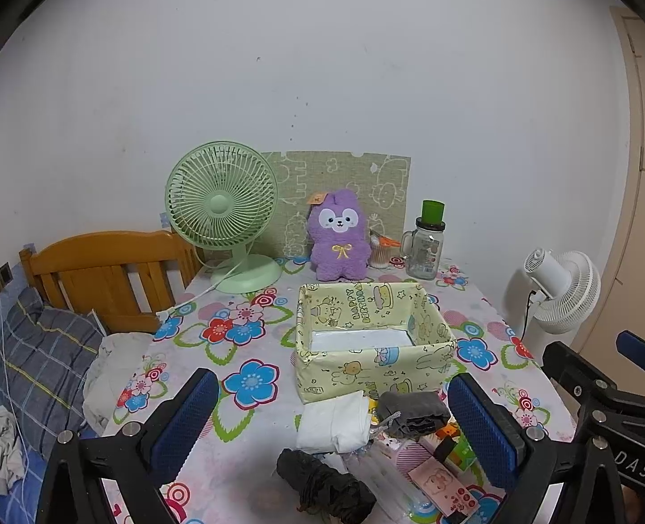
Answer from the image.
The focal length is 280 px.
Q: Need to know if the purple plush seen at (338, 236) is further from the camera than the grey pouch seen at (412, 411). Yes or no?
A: Yes.
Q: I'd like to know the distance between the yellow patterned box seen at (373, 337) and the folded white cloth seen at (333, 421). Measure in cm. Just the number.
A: 19.9
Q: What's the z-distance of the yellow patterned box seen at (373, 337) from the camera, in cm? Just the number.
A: 43.6
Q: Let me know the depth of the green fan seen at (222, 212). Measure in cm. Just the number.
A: 46.3
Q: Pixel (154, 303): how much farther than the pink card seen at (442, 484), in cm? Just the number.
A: 56.4
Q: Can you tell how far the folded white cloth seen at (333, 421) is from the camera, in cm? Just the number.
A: 25.7
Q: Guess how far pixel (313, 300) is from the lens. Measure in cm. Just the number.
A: 42.5
